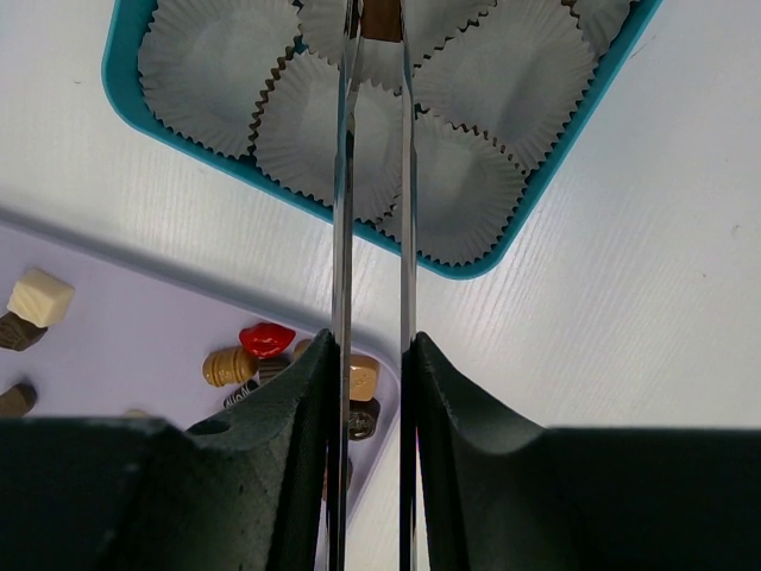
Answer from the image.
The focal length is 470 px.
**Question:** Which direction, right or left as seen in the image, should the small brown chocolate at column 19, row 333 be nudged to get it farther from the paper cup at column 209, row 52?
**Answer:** left

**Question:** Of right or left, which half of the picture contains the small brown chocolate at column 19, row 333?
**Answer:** left

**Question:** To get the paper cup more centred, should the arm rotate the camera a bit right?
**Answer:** no

